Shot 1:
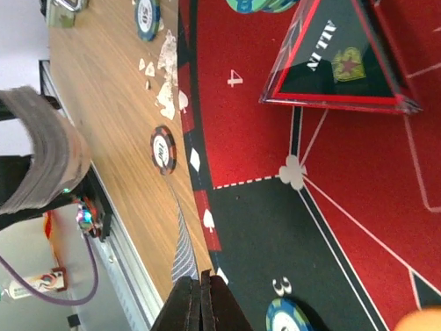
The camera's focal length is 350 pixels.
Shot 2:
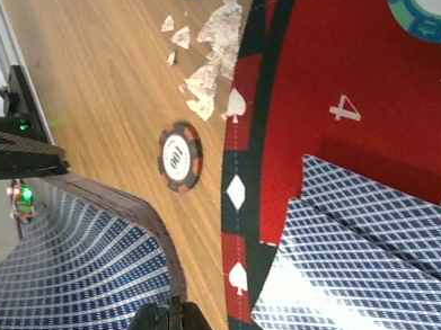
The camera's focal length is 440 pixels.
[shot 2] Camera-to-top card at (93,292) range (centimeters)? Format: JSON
{"answer_cm": 12.3}
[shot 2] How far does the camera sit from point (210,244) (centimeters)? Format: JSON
{"answer_cm": 23.8}
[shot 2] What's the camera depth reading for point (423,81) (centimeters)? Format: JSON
{"answer_cm": 14.6}
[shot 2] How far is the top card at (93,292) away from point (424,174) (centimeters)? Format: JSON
{"answer_cm": 10.9}
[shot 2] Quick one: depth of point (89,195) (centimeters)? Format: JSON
{"answer_cm": 11.3}
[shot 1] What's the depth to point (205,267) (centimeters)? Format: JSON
{"answer_cm": 25.5}
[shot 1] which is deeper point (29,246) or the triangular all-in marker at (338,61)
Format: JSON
{"answer": "point (29,246)"}
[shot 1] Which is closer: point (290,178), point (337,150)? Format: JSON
{"answer": "point (337,150)"}
